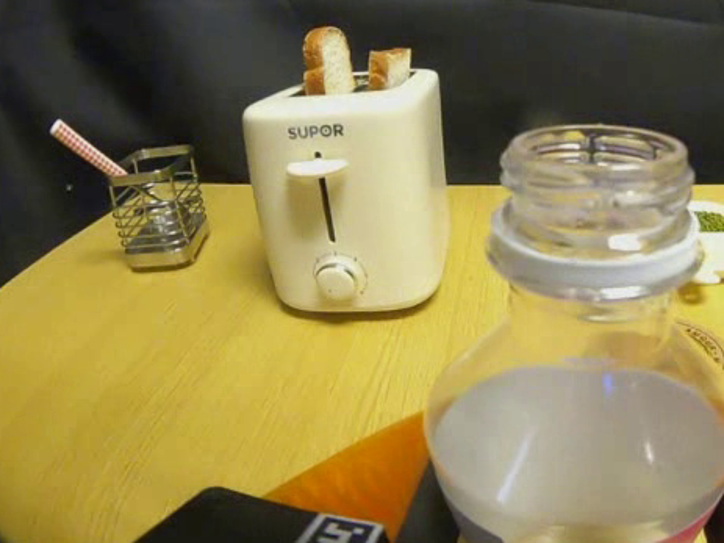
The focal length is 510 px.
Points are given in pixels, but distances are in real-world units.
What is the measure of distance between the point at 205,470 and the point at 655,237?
10.45 inches

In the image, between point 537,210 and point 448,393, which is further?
point 448,393

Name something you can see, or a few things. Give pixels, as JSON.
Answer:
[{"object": "coaster", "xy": [706, 343]}]

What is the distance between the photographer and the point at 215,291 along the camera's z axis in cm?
43.5

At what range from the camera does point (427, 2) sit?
565mm

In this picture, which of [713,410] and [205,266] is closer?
[713,410]

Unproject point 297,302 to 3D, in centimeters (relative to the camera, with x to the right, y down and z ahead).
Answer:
(-4.9, 2.7, 38.0)

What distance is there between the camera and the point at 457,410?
0.099m

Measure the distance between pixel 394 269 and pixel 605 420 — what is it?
27.2cm

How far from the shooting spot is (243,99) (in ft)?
2.178

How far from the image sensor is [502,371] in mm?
93

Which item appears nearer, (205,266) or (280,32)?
(205,266)

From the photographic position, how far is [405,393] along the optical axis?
0.290m

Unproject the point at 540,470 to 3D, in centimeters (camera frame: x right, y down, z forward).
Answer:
(2.8, 4.2, 8.2)

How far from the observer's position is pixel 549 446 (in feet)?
0.270

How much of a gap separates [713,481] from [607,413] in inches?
1.11

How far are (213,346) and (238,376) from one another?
0.046m

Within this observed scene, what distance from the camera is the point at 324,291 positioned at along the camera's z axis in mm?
354
